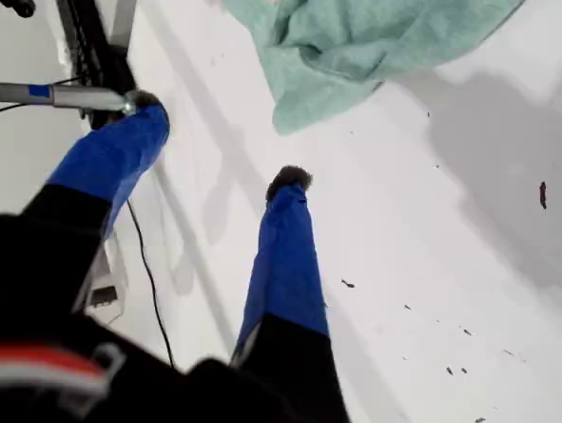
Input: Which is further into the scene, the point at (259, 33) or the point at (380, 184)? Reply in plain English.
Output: The point at (259, 33) is the farther one.
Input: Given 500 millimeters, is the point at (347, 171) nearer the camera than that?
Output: yes
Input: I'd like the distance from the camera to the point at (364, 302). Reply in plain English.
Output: Around 277 millimeters.
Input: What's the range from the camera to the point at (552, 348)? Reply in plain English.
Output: I'd estimate 192 millimeters.
